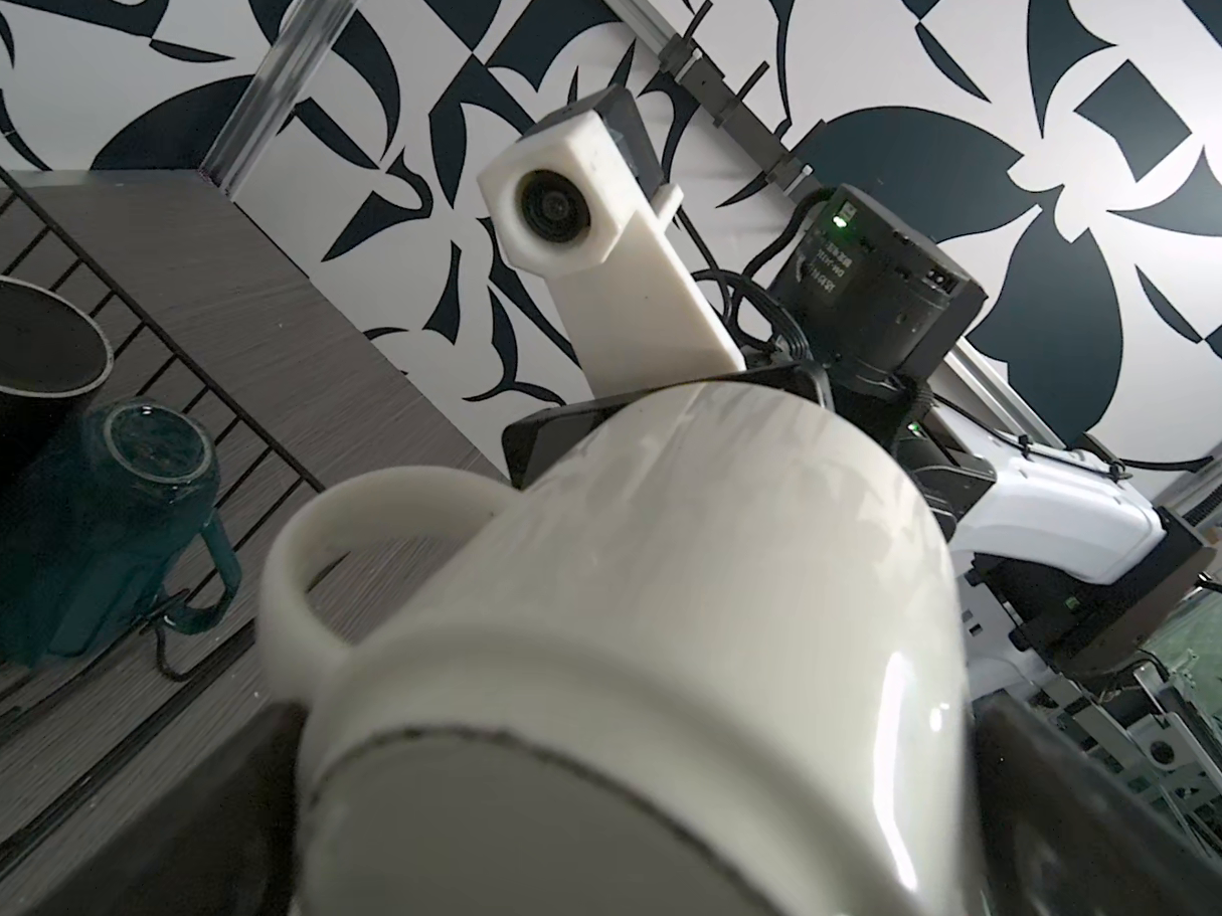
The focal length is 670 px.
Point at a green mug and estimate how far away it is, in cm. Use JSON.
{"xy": [83, 536], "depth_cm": 29.8}
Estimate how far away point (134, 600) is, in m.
0.34
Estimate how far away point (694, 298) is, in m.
0.19
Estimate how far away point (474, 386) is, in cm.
86.4
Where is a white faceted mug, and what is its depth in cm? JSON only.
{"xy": [741, 606], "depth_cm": 7.4}
